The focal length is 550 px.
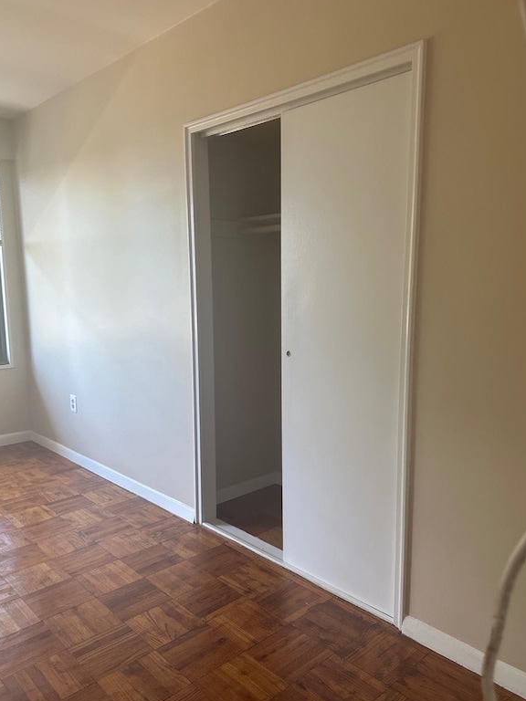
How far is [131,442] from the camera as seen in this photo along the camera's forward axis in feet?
11.2

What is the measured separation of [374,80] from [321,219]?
0.51m

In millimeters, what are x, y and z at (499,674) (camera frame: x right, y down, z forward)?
(755, 1039, 1746)

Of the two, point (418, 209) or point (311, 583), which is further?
point (311, 583)

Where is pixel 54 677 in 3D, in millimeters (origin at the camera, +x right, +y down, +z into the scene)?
(-690, 1082, 1793)

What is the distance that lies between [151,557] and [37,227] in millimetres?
2696

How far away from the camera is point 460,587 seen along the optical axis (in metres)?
1.85

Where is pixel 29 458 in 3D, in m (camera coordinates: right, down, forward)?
(-1.76, 0.82, 4.13)

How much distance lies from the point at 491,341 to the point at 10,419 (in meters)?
3.99

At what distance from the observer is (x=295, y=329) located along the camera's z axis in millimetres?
2362

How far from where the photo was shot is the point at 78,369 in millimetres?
3866

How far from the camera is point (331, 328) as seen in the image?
2.20 metres

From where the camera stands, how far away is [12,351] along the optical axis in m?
4.50

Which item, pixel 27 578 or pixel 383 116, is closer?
pixel 383 116

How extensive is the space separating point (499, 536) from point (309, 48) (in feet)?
6.15

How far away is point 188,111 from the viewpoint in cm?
272

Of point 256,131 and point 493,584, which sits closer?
point 493,584

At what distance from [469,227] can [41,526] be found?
2584mm

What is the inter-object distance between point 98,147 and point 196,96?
3.21ft

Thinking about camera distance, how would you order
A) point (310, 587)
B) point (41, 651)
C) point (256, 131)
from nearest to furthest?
point (41, 651)
point (310, 587)
point (256, 131)

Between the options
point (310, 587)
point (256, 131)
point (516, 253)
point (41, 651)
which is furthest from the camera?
point (256, 131)

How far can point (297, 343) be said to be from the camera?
236cm

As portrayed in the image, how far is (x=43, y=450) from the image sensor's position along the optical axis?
4.34 metres
